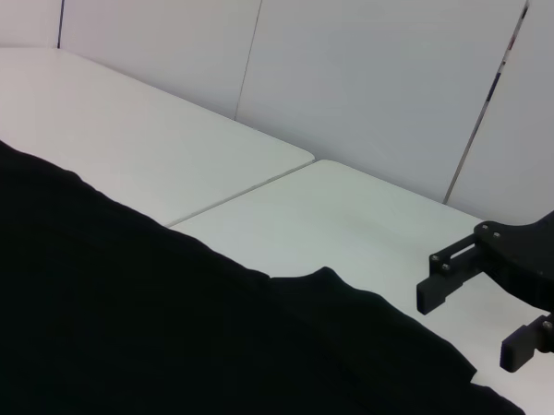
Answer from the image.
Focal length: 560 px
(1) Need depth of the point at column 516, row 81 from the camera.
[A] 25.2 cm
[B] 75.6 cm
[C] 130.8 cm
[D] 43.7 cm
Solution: [B]
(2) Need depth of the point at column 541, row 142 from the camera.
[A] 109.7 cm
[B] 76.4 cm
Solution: [B]
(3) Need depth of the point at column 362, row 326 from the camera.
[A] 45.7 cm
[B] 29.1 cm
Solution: [A]
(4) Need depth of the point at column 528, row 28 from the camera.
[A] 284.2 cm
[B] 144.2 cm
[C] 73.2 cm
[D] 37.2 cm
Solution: [C]
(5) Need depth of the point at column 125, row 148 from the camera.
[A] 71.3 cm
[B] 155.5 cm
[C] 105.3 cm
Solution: [A]
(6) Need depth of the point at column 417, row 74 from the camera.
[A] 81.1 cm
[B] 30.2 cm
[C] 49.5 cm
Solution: [A]
